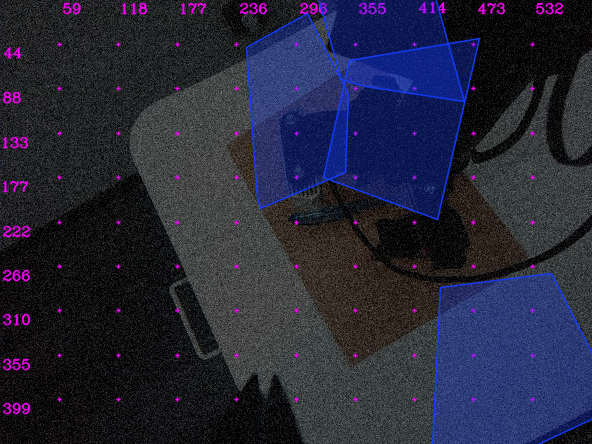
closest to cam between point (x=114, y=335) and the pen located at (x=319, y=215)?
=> the pen located at (x=319, y=215)
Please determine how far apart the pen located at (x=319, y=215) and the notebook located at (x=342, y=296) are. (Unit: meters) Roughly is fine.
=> about 0.08 m
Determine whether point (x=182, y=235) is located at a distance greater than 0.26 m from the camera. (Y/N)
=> Y
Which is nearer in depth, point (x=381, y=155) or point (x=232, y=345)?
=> point (x=381, y=155)
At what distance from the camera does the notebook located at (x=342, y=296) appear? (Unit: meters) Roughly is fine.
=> about 0.39 m
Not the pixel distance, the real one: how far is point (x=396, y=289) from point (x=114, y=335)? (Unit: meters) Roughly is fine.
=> about 1.05 m
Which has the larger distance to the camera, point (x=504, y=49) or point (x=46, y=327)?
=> point (x=46, y=327)
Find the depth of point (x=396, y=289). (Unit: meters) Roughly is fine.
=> about 0.38 m
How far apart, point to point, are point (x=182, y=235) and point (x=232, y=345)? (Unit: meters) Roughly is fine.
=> about 0.13 m
